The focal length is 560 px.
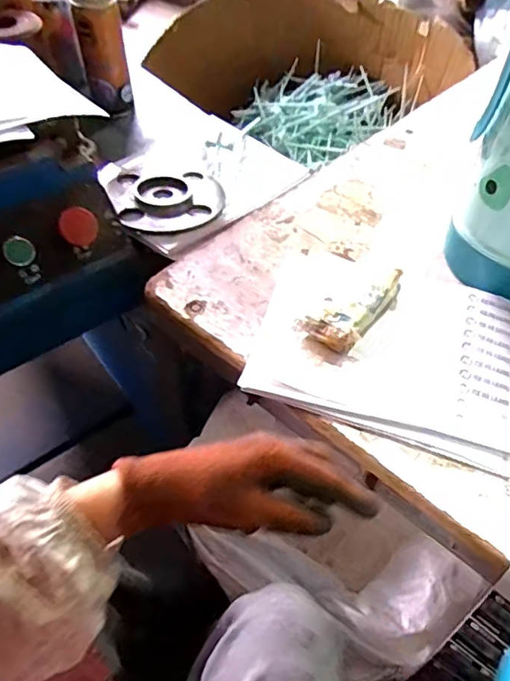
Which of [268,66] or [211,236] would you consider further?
[268,66]

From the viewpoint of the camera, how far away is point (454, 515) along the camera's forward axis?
0.46m

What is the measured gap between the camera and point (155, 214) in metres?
0.71

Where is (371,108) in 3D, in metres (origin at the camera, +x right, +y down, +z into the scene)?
(0.260, -0.513, 1.242)

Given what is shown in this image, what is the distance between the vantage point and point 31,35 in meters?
0.83

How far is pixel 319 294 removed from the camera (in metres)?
0.58

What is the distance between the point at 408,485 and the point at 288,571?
0.755 ft

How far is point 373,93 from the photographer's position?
1242mm

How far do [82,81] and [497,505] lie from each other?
0.86 meters

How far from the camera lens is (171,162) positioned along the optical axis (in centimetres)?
79.9

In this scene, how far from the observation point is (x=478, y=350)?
0.56 m

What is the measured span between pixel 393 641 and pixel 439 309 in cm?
35.8

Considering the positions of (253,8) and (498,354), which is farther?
(253,8)

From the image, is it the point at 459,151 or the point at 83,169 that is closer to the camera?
the point at 83,169

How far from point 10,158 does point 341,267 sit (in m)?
0.35

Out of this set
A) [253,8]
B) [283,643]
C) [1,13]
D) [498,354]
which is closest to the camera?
[283,643]

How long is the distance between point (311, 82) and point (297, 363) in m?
0.94

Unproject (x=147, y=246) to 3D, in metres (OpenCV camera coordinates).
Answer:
(-0.128, -0.112, 0.688)

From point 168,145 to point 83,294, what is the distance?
29.7 cm

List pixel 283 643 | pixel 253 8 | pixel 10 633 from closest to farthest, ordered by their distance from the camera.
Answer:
pixel 10 633 → pixel 283 643 → pixel 253 8

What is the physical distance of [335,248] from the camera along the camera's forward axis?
0.69 meters

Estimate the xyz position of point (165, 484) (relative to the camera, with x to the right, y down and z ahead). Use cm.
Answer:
(-5.4, 8.8, 34.6)

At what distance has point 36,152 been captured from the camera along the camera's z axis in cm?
60.3
